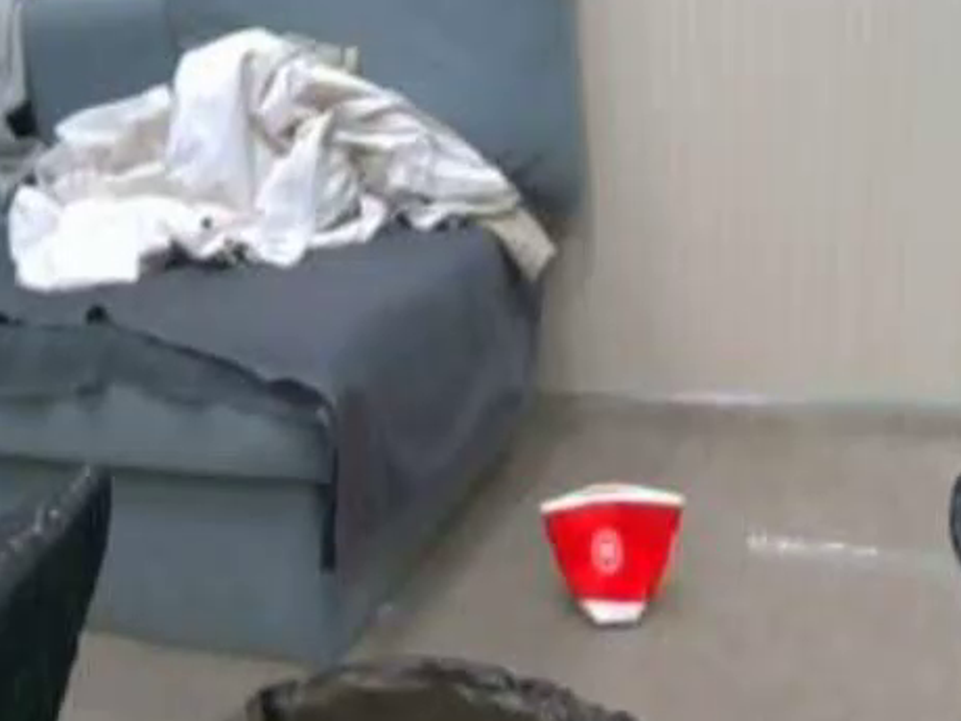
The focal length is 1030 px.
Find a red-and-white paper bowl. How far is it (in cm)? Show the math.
Location: (615, 531)
Opposite edges: (554, 554), (669, 554)
Apparent span = 669 - 554 = 115 px
True span ≈ 12.3 cm
Depth = focal length * true span / apparent span = 1030 * 12.3 / 115 = 110.2 cm
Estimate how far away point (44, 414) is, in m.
1.131
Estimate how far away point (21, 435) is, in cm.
115.3
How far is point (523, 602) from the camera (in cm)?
116.6
